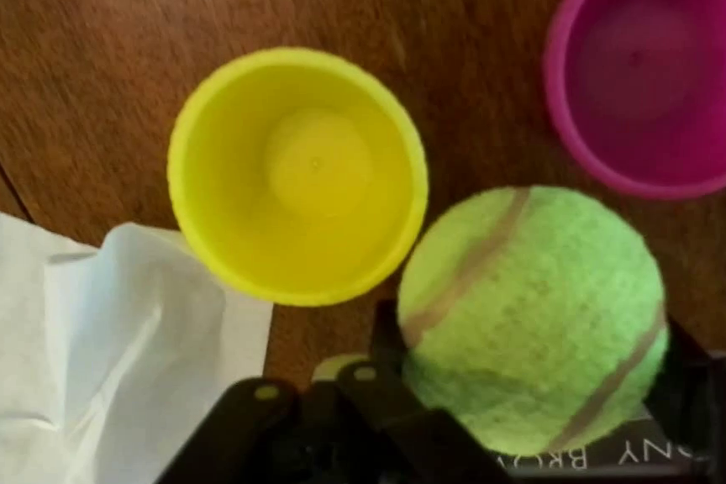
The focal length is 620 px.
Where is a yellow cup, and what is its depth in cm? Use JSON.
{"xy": [300, 175], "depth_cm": 17.1}
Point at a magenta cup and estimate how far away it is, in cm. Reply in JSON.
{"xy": [686, 71], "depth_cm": 16.2}
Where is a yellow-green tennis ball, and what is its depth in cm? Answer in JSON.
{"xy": [535, 314], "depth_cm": 12.2}
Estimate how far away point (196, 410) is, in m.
0.189
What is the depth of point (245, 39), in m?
0.163
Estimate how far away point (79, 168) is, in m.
0.174
